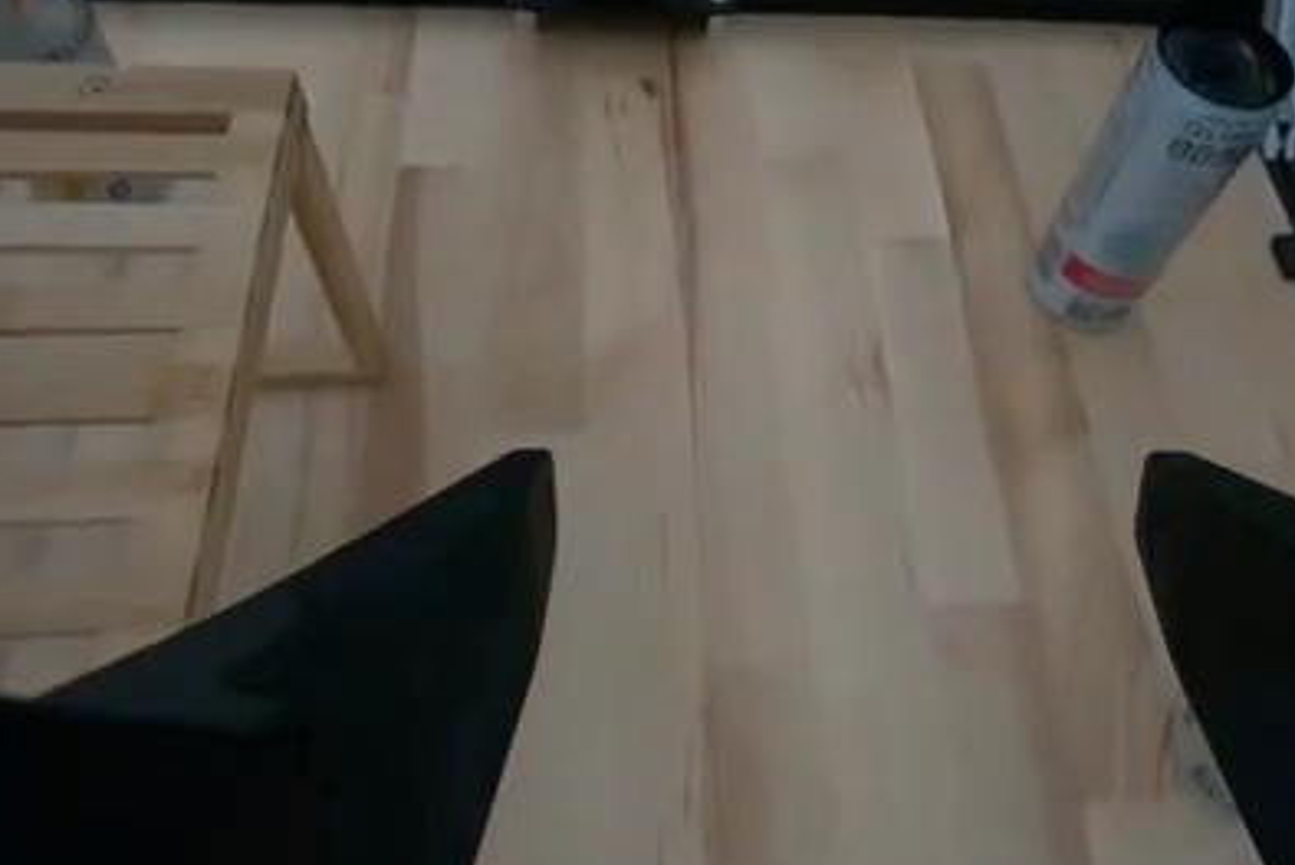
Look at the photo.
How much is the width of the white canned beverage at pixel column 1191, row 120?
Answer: I'd say 53 mm.
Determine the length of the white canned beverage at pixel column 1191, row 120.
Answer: It's about 153 mm long.
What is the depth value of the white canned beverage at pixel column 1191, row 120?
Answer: Depth: 403 mm.
